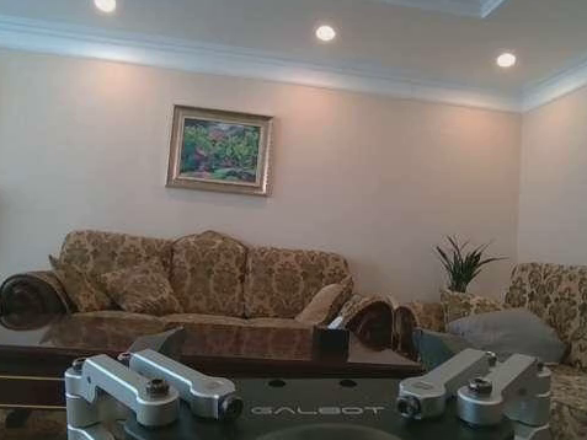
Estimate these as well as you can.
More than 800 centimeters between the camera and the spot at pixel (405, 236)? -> Nope
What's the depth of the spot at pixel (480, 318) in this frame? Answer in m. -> ~2.375 meters
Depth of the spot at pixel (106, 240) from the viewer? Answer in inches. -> ~130.0 inches
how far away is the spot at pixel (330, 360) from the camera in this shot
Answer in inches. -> ~67.9 inches
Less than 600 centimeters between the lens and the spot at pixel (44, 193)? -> Yep
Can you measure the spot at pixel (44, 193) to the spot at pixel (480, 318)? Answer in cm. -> ~306.7 centimeters
